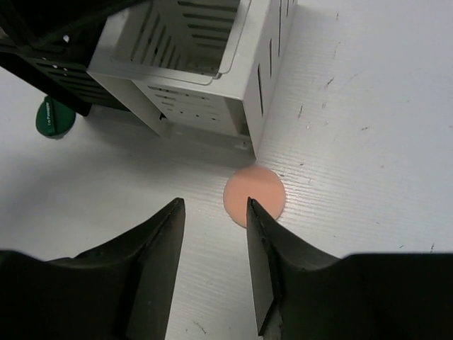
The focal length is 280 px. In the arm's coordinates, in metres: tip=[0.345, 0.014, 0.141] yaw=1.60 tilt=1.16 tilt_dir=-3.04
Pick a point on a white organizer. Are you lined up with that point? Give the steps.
White organizer: at (194, 64)
Where the gripper would land if it went straight down: (241, 225)
Error right in the image ~ -0.044 m
Error up in the image ~ 0.163 m
Image right, in the arm's axes = (cos(yaw), sin(yaw)) = (cos(1.60), sin(1.60)) = (-0.029, 1.000)
Image up, in the arm's axes = (-sin(yaw), cos(yaw)) = (-1.000, -0.029)
Move = error right * image right + error up * image up = -0.044 * (-0.029, 1.000) + 0.163 * (-1.000, -0.029) = (-0.162, -0.049) m
Target = tip + move = (0.345, 0.014) + (-0.162, -0.049) = (0.183, -0.035) m
Length of the move = sqrt((-0.162)**2 + (-0.049)**2) = 0.169 m
Lined up (within 0.02 m)? 0.169 >= 0.02, so no
